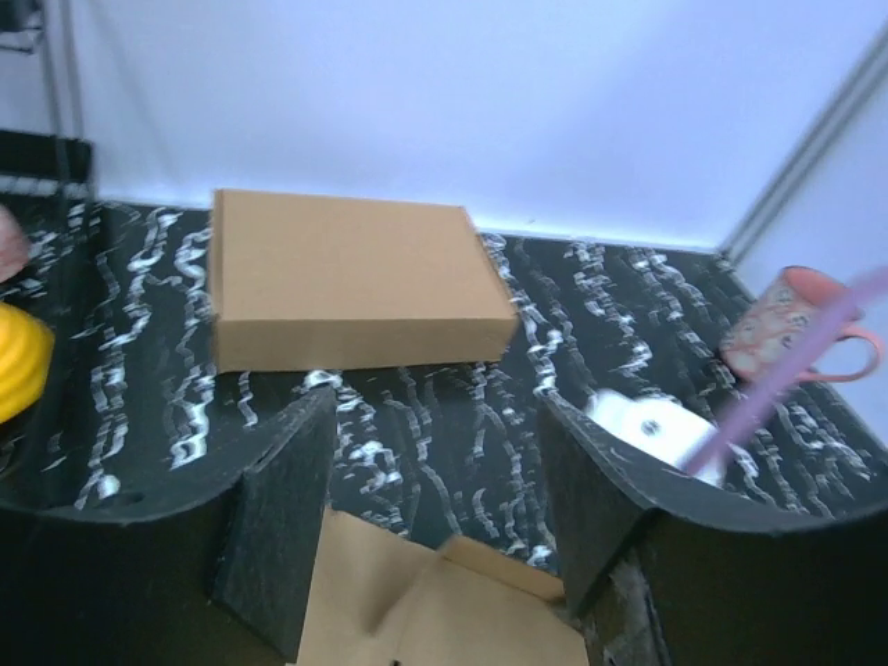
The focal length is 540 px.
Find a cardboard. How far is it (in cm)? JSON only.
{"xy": [325, 280], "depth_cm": 46.4}
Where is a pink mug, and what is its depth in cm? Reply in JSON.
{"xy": [772, 325], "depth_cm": 57.3}
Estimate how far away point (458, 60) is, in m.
0.565
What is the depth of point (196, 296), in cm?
49.8
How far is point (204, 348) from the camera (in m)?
0.458
